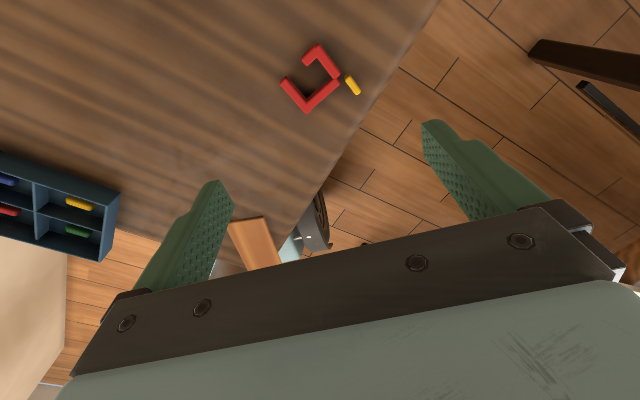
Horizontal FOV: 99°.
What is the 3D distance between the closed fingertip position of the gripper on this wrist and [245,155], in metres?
0.16

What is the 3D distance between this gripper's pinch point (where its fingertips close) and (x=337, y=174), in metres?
1.02

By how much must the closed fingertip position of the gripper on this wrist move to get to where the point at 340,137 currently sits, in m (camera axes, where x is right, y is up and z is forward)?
(0.021, 0.046, 0.128)

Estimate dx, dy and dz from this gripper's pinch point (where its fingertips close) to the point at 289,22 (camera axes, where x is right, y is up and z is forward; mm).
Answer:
(-24, 125, 69)

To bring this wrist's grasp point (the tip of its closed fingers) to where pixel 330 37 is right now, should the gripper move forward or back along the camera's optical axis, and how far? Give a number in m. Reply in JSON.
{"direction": "forward", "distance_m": 0.076}

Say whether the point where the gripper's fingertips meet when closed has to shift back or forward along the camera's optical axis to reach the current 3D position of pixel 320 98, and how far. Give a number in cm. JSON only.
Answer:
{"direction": "forward", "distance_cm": 9.2}

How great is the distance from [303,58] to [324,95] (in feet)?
0.11

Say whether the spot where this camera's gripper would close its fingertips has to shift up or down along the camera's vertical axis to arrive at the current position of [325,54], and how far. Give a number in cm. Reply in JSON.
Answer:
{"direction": "up", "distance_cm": 10.0}

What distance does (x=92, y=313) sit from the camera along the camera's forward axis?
1.70 metres

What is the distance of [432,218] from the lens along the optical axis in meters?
1.33

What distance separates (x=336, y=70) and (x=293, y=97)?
0.04m

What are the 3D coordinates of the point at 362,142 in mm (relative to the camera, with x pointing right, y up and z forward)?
(168, 227, 1087)

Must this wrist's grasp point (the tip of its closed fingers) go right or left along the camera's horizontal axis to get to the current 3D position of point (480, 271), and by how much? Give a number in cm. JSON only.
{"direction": "right", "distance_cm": 3.1}

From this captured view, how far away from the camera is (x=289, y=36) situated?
227 mm

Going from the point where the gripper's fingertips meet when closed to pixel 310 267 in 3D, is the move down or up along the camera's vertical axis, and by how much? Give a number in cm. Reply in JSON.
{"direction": "down", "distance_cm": 3.4}

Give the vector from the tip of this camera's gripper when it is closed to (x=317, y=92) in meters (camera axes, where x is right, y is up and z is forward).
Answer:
(-0.002, 0.077, 0.090)

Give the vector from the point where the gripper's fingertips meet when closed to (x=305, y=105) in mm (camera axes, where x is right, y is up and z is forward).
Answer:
(-13, 67, 95)

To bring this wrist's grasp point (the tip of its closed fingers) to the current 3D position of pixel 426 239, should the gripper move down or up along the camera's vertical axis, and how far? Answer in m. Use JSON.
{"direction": "down", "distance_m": 0.027}

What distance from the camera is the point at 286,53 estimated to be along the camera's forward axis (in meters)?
0.23
